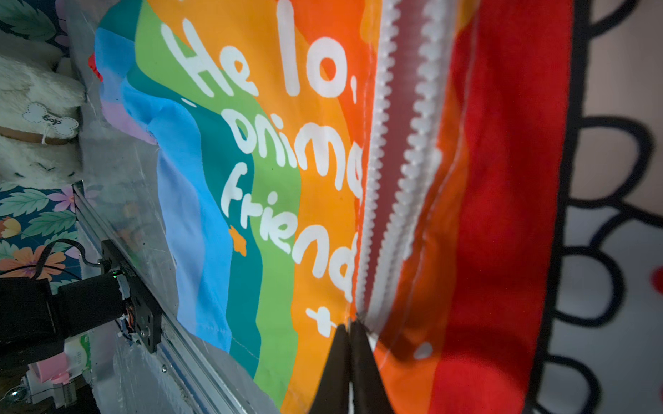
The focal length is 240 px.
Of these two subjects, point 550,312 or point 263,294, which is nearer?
point 550,312

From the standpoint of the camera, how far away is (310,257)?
125mm

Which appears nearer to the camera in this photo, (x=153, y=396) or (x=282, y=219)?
(x=282, y=219)

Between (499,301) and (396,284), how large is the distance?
0.034 metres

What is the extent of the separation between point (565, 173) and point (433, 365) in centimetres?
7.8

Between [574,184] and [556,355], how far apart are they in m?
0.051

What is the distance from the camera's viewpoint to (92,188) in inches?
17.18

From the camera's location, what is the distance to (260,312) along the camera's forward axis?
160mm

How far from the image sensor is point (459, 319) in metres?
0.087

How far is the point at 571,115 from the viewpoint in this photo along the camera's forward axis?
2.40 inches

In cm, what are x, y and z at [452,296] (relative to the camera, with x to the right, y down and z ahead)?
(4.4, 3.0, 8.6)

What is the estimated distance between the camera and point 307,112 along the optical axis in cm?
10.4

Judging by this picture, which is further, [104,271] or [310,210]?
[104,271]

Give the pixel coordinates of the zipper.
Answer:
[421, 115]

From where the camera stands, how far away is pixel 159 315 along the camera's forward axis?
1.030 ft

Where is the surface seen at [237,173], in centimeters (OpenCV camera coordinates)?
(-5.6, -1.9, 14.4)

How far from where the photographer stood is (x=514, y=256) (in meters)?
0.075

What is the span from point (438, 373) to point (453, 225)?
0.058 meters
